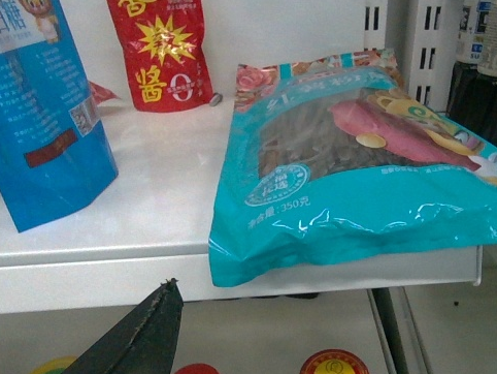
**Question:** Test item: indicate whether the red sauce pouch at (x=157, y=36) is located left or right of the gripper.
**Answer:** Left

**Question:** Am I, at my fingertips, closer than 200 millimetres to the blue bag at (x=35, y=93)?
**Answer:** No

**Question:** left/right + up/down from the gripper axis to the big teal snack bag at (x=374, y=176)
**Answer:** 29 millimetres right / 36 millimetres down

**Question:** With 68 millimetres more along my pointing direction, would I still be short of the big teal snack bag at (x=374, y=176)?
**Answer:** Yes

